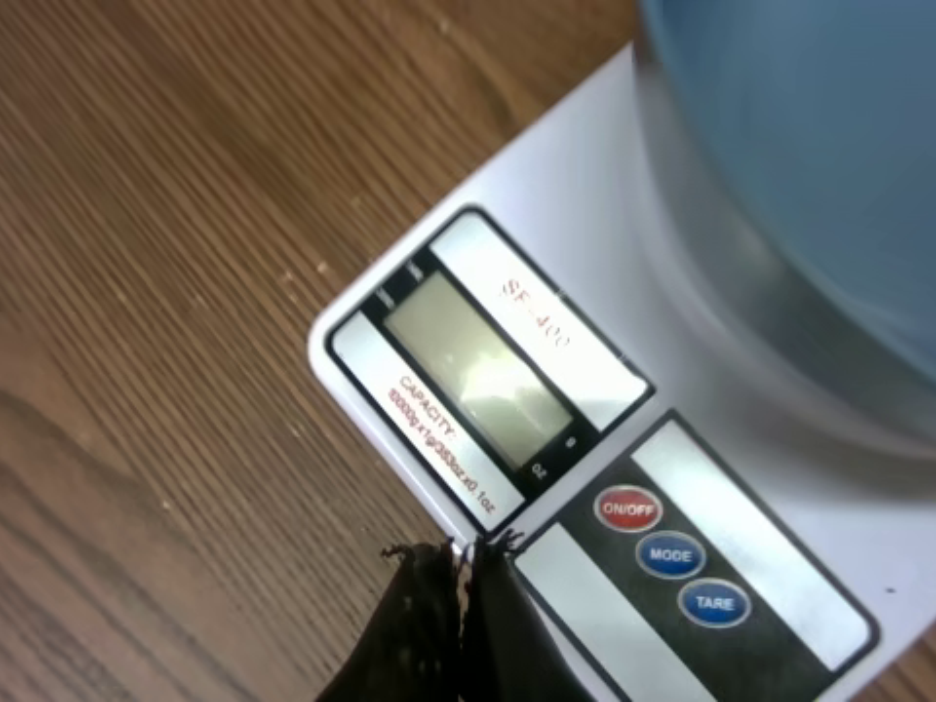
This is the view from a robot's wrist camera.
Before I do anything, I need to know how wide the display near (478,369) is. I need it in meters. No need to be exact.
About 0.02 m.
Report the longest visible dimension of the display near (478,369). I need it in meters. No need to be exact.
It's about 0.05 m long.
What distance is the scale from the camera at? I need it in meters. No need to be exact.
It's about 0.15 m away.
